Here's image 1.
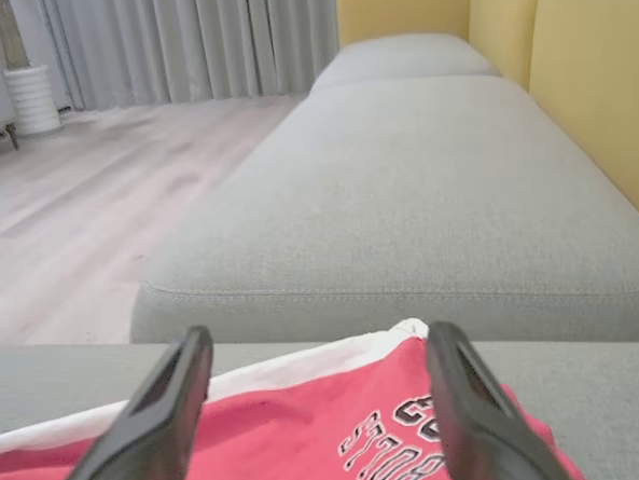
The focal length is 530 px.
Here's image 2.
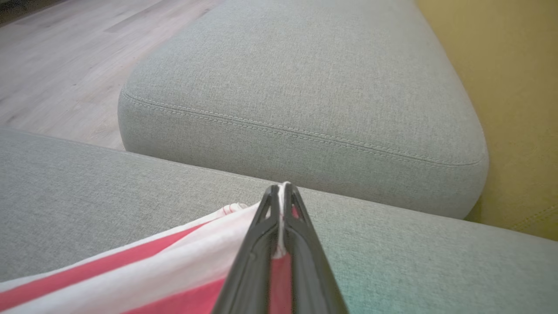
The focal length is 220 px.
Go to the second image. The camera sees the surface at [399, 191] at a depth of 25.8 cm.
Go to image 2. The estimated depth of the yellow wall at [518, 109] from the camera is 28.8 cm.
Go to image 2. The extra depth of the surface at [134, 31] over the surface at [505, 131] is 89.9 cm.
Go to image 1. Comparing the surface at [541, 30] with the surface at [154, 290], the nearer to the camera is the surface at [154, 290].
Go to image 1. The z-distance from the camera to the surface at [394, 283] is 48.7 cm.
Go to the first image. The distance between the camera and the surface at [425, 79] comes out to 133.0 cm.
